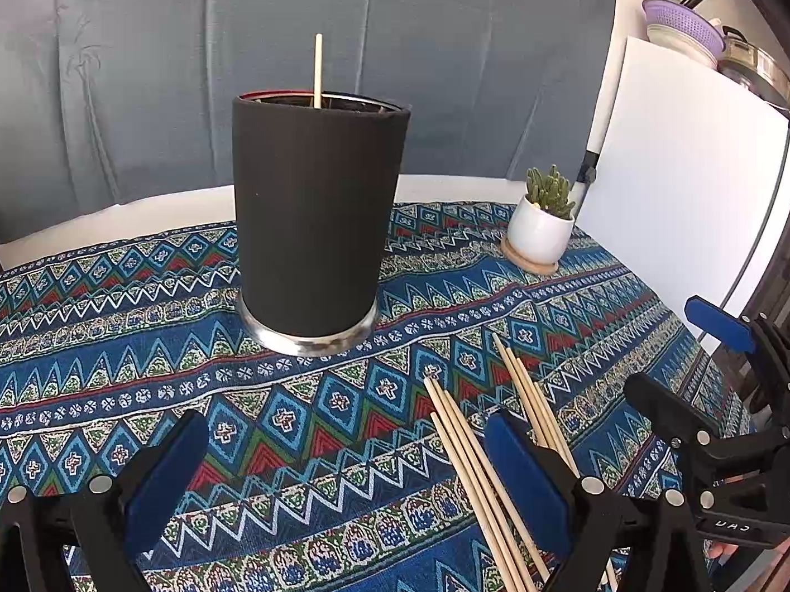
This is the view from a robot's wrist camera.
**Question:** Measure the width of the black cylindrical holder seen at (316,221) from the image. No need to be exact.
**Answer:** 9 cm.

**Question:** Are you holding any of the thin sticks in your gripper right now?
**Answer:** No, none of the sticks are held in my gripper.

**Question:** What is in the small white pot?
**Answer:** A green cactus-like plant is in the small white pot.

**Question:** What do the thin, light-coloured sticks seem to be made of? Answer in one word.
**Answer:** Wood

